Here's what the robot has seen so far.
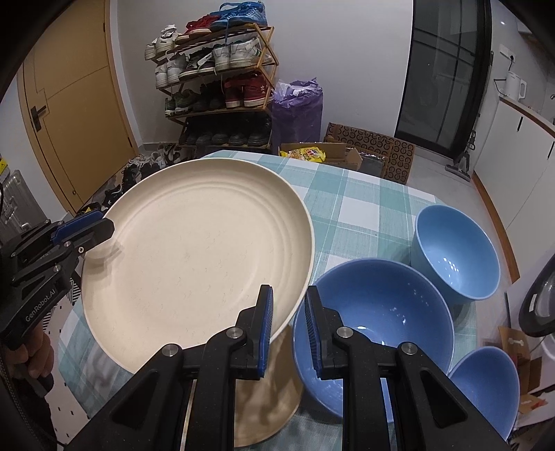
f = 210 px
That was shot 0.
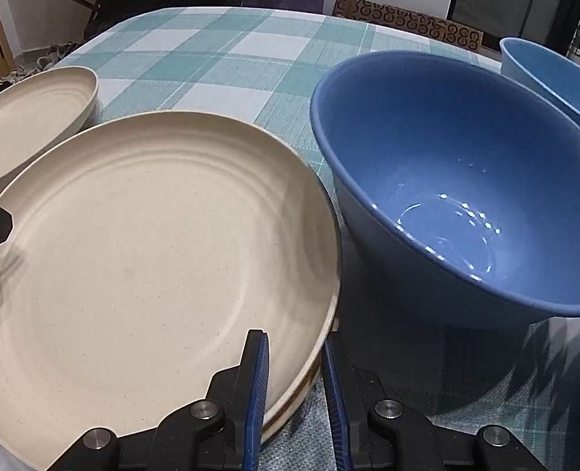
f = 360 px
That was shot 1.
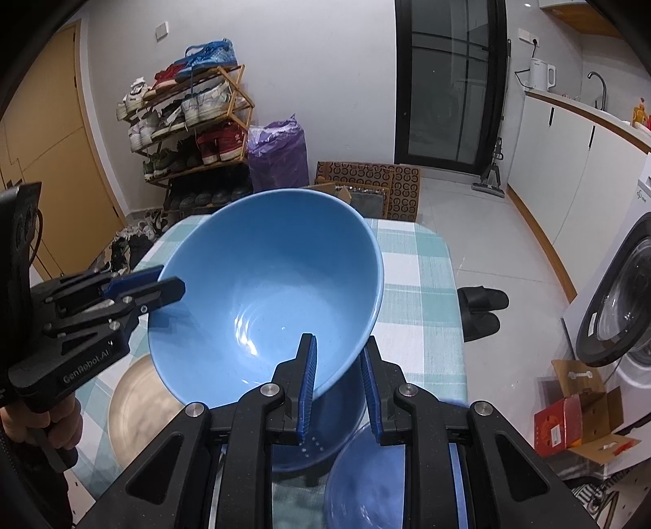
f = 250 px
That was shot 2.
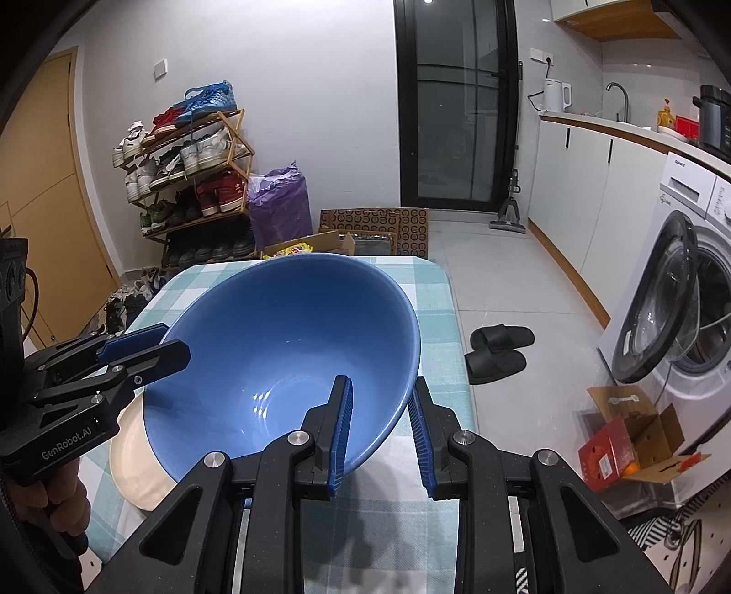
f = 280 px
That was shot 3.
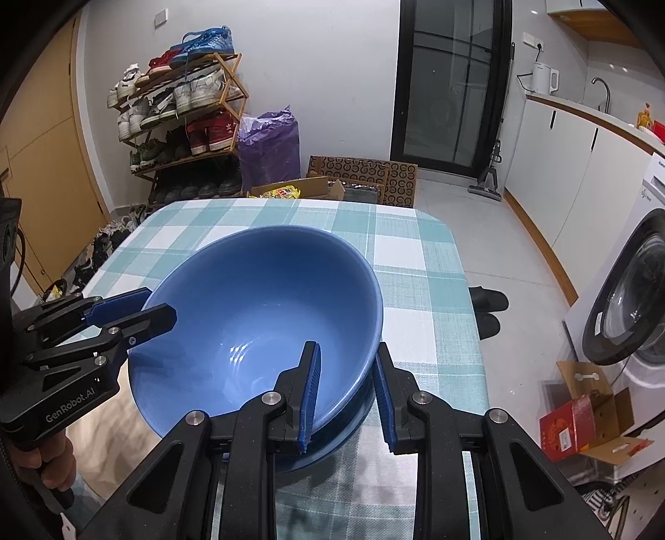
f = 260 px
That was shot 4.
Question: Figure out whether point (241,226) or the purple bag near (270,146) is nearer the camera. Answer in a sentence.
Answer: Point (241,226) sits closer.

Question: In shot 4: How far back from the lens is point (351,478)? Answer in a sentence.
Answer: The camera is 6.8 inches from point (351,478).

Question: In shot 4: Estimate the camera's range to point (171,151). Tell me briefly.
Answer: Estimated at 32.8 inches.

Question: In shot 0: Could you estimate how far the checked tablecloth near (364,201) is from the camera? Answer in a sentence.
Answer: The camera is 16.1 inches from the checked tablecloth near (364,201).

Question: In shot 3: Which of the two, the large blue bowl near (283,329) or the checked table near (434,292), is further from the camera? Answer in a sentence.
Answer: That's the checked table.

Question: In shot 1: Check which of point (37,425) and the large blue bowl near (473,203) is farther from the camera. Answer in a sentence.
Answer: The large blue bowl near (473,203) is further away.

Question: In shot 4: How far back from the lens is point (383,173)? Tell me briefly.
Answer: Approximately 41.3 inches.

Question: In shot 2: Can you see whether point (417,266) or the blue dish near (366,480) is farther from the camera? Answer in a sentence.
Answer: That would be point (417,266).

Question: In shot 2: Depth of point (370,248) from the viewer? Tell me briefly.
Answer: Somewhere near 5.8 inches.

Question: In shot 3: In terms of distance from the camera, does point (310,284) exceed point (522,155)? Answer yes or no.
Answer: no

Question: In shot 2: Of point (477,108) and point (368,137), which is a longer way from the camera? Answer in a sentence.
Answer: Point (477,108) is farther.

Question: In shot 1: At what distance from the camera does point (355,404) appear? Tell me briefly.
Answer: Close to 3.0 inches.

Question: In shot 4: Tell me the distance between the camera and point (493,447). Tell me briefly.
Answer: Somewhere near 2.1 inches.

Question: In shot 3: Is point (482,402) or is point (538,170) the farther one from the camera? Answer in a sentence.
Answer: The farther one is point (538,170).

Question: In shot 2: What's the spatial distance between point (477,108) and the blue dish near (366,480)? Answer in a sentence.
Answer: That's roughly 77.5 inches.

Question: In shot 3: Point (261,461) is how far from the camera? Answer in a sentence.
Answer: I'd say 2.6 inches.

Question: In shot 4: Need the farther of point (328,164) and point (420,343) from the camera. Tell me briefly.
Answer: Farther: point (328,164)

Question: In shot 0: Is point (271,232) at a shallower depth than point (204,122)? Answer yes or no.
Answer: yes

